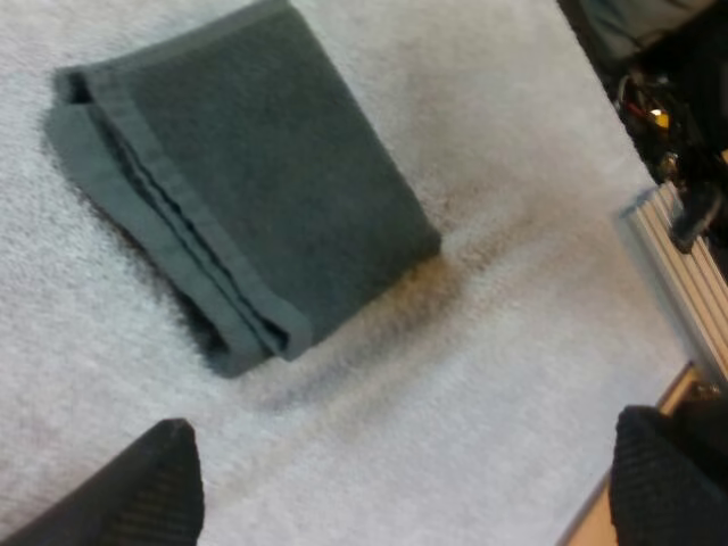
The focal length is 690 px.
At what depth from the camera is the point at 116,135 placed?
0.289 meters

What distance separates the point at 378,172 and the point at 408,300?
73mm

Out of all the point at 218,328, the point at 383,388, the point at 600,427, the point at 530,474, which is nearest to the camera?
the point at 218,328

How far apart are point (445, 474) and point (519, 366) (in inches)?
3.63

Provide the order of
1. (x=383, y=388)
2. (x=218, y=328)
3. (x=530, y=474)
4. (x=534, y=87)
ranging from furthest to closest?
(x=534, y=87)
(x=530, y=474)
(x=383, y=388)
(x=218, y=328)

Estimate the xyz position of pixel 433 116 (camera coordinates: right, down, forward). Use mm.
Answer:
(35, -106, 436)

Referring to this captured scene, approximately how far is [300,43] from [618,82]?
0.878 metres

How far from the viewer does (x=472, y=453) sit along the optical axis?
0.367 meters

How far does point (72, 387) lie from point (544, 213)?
12.92 inches

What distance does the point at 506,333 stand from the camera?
41.3cm

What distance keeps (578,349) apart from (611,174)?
172 millimetres

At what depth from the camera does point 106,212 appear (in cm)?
28.1

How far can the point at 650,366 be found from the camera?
0.499 m

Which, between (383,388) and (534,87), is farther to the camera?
(534,87)

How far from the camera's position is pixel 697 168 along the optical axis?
118.7 centimetres

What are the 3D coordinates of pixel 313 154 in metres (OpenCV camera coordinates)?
(-0.033, -0.067, 0.355)

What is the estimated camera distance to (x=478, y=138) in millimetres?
458

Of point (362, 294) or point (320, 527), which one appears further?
point (362, 294)

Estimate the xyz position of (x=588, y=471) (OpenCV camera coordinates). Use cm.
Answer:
(12.7, 11.2, 42.1)

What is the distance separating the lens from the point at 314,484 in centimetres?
30.3

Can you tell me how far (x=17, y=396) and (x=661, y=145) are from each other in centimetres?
110.2

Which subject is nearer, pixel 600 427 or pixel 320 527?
pixel 320 527

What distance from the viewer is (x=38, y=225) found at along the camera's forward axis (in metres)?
0.265
